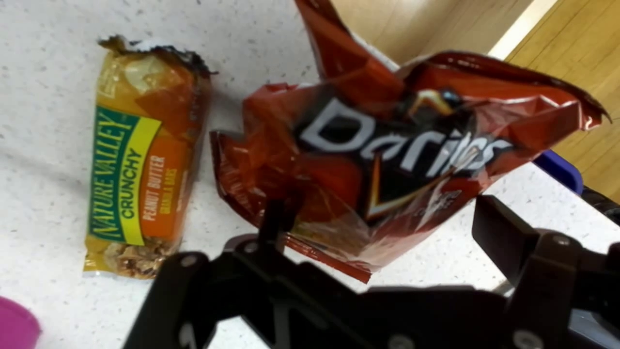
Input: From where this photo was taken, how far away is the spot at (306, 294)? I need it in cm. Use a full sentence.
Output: The photo places the spot at (306, 294) at a depth of 8.7cm.
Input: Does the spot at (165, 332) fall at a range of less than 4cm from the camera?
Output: no
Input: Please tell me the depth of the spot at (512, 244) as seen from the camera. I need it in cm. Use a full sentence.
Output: The scene depth at the spot at (512, 244) is 13.1cm.
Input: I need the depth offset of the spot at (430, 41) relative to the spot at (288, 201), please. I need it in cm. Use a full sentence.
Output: Along the depth axis, the spot at (430, 41) lies beyond the spot at (288, 201) by 16.0cm.
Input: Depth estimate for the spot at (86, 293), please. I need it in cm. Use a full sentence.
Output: The estimated depth of the spot at (86, 293) from the camera is 21.6cm.
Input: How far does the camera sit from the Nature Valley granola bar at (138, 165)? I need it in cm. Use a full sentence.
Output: The range from the camera to the Nature Valley granola bar at (138, 165) is 14.8cm.
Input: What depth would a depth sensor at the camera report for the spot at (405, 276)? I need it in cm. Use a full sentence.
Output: The distance between the lens and the spot at (405, 276) is 22.4cm.
